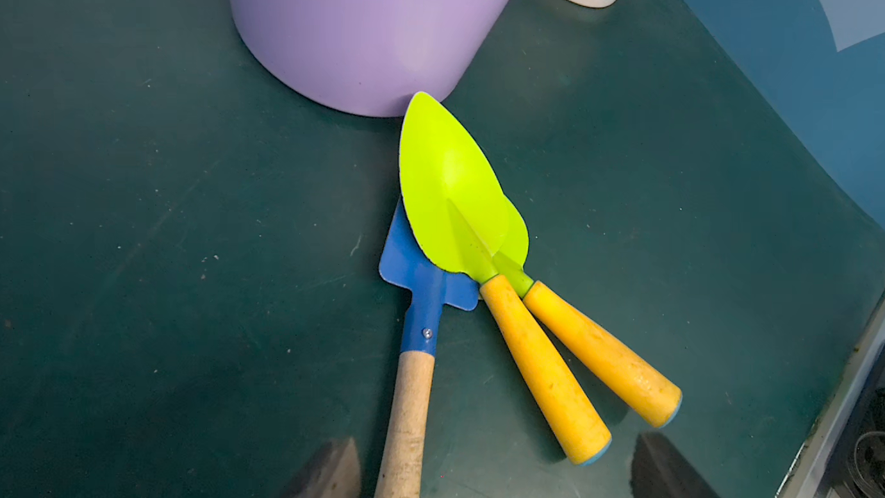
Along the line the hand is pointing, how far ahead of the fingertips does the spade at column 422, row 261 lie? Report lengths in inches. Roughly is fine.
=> 5 in
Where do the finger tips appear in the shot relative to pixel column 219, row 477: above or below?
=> above
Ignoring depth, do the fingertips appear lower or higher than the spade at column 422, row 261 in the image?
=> lower
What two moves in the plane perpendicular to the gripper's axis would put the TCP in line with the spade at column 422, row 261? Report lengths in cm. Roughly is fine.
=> left: 4 cm and down: 5 cm
